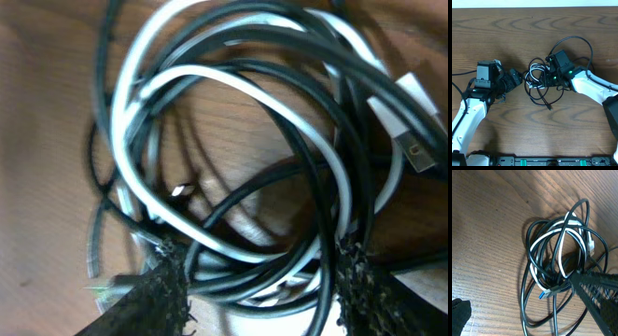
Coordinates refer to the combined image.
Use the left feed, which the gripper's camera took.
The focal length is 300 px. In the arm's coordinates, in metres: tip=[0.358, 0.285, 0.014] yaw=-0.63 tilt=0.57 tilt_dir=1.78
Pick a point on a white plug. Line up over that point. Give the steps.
White plug: pixel (389, 116)
Going straight down, the gripper lands at: (271, 261)
Gap right in the image ≈ 0.038 m
Gap up in the image ≈ 0.050 m
Image right, in the arm's axes = (cos(yaw), sin(yaw)) = (cos(-0.63), sin(-0.63)) = (0.808, -0.589)
Image up, in the arm's axes = (-sin(yaw), cos(yaw)) = (0.589, 0.808)
Move = gap right × image right + gap up × image up = 0.038 × (0.808, -0.589) + 0.050 × (0.589, 0.808) = (0.060, 0.018) m
New position = tip + move = (0.358, 0.285) + (0.060, 0.018) = (0.418, 0.303) m
Length of the move = √(0.060² + 0.018²) = 0.063 m
Lined up before moving (within 0.02 m)? 0.063 ≥ 0.02, so no
